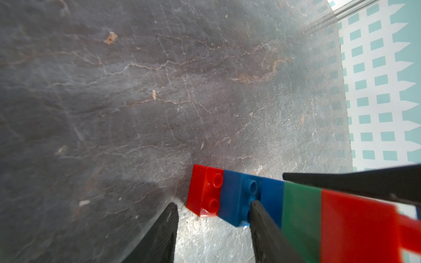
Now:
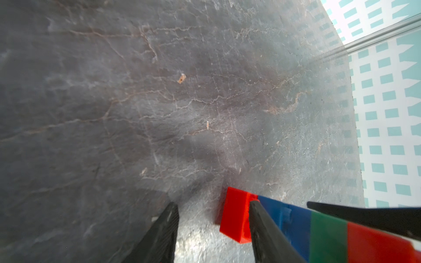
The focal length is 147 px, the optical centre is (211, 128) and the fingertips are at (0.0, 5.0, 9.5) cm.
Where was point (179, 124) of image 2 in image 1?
[112, 94]
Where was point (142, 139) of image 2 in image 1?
[54, 111]
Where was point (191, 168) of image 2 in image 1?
[133, 144]
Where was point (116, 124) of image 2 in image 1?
[9, 93]
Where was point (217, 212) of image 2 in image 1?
[174, 191]
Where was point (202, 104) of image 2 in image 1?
[144, 70]
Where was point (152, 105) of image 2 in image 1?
[66, 70]
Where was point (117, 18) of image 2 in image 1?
out of view
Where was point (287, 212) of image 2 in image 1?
[248, 184]
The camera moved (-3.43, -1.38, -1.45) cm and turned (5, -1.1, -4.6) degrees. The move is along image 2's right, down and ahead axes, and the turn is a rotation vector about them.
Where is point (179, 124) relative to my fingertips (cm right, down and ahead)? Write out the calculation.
In image 1: (112, 94)
Lens distortion: small
With the camera's turn undone = (112, 94) rotated by (-5, 1.1, 4.6) degrees = (120, 100)
Shift in x = 120 - 179 = -59 px
Pixels from centre = 120 - 211 = -91 px
Depth = (focal length · move right - pixels from centre · move ahead) / shift = (147 · (-3.43) - (-91) · (-1.45)) / (-59) = (-504.21 - 131.95) / (-59) = -636.16 / (-59) = 10.8 cm
Right of the camera = (x - centre x) · depth / focal length = (179 - 211) · 10.8 / 147 = -2.4 cm
Down from the camera = (y - centre y) · depth / focal length = (124 - 128) · 10.8 / 147 = -0.3 cm
Offset = (right, down, depth) - fingertips = (-2.4, -0.3, 10.8) - (0.0, 5.0, 9.5) = (-2.4, -5.3, 1.3) cm
If I closed now, would that point be between the fingertips? no
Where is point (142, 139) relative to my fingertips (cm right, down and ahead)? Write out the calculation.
In image 1: (54, 111)
Lens distortion: small
With the camera's turn undone = (54, 111) rotated by (-5, 1.1, 4.6) degrees = (63, 112)
Shift in x = 63 - 142 = -79 px
Pixels from centre = 63 - 211 = -148 px
Depth = (focal length · move right - pixels from centre · move ahead) / shift = (147 · (-3.43) - (-148) · (-1.45)) / (-79) = (-504.21 - 214.6) / (-79) = -718.81 / (-79) = 9.1 cm
Right of the camera = (x - centre x) · depth / focal length = (142 - 211) · 9.1 / 147 = -4.3 cm
Down from the camera = (y - centre y) · depth / focal length = (139 - 128) · 9.1 / 147 = 0.7 cm
Offset = (right, down, depth) - fingertips = (-4.3, 0.7, 9.1) - (0.0, 5.0, 9.5) = (-4.3, -4.3, -0.4) cm
If I closed now, would that point be between the fingertips? no
